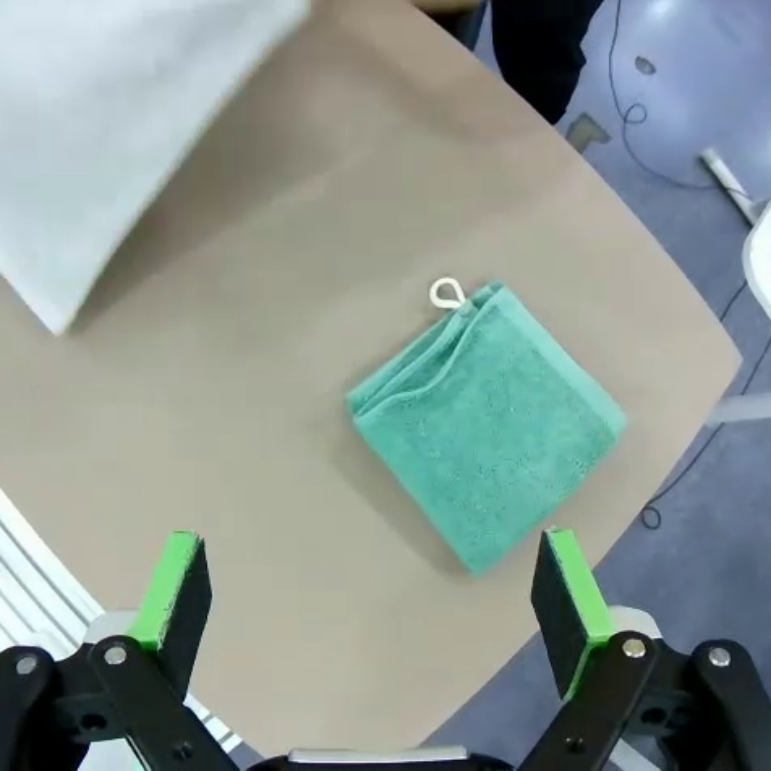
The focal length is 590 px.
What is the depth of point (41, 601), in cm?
54.5
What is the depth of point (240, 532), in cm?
44.8
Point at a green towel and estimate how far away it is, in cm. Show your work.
Pixel: (485, 418)
Endpoints: (422, 335), (558, 506)
Apparent size = sqrt((558 - 422)^2 + (506 - 335)^2) = 218 px
True size: about 17.6 cm
Distance = focal length * true size / apparent size = 590 * 17.6 / 218 = 47.6 cm
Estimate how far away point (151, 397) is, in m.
0.451
